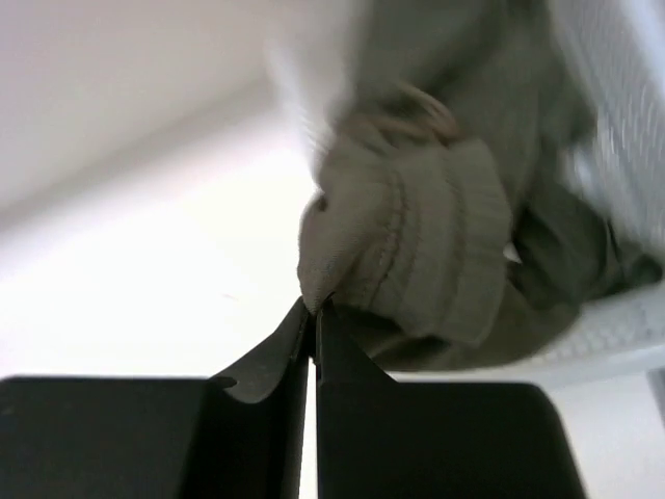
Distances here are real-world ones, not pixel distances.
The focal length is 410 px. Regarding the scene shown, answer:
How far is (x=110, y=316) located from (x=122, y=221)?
136mm

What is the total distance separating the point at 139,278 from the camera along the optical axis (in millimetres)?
560

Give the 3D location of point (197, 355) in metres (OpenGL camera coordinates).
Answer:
(-0.174, -0.128, -0.523)

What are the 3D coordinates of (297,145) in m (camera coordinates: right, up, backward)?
(-0.042, 0.132, -0.484)

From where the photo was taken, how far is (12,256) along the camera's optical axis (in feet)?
2.14

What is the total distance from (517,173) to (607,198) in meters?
0.08

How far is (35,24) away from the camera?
0.32 m

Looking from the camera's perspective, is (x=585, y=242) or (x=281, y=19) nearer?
(x=585, y=242)

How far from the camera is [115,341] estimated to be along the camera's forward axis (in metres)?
0.57

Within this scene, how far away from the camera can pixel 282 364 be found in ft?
0.28

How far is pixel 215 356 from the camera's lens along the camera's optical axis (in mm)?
513

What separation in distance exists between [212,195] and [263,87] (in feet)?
0.49

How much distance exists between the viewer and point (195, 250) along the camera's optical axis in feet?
1.74

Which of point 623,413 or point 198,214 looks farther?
point 198,214

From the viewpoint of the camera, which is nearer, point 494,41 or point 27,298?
point 494,41

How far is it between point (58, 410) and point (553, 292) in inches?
12.97

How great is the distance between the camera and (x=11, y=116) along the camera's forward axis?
0.39 m
